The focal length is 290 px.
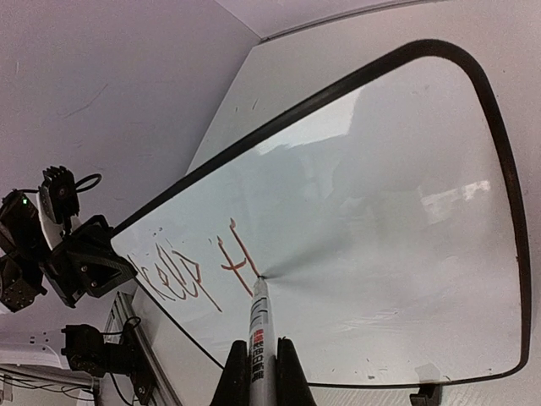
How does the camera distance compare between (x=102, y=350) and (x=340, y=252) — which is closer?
(x=340, y=252)

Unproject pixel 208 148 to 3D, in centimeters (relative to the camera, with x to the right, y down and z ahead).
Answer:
(-12.2, -12.0, 61.7)

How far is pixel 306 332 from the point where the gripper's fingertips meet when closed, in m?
0.100

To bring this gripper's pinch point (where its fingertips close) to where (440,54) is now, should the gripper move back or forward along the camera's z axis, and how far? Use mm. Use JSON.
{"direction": "back", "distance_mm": 22}

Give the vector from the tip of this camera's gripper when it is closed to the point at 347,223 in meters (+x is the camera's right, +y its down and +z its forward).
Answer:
(0.034, -0.042, 0.031)

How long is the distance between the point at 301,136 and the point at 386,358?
156mm

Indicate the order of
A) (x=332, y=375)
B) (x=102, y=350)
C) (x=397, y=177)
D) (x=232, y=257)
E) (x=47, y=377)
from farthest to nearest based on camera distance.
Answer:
(x=47, y=377)
(x=102, y=350)
(x=332, y=375)
(x=232, y=257)
(x=397, y=177)

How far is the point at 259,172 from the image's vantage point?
0.426ft

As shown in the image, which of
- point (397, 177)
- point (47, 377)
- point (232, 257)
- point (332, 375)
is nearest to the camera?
point (397, 177)

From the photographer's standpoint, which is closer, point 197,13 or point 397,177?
point 397,177

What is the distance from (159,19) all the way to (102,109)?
9.50 inches

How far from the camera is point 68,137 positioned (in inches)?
19.52

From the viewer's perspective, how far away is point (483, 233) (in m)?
0.097

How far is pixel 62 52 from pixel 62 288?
1.601 ft

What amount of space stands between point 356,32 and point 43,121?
1.998 ft

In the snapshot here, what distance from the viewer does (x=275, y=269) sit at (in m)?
0.161

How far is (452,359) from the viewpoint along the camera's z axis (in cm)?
14.1

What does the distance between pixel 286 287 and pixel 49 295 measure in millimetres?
675

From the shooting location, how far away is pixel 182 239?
0.184 metres

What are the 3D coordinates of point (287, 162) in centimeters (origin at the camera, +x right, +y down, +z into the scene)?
(1.0, -1.7, 12.1)

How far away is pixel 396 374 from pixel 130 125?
626mm

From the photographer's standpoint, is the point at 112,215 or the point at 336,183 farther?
the point at 112,215

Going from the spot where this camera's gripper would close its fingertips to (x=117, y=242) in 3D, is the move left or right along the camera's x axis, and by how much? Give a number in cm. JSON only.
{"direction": "left", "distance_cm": 13.4}

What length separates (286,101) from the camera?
467 mm

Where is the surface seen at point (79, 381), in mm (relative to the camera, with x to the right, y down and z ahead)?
(-509, 490, 588)

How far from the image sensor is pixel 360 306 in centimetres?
14.9

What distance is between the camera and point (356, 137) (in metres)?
0.103
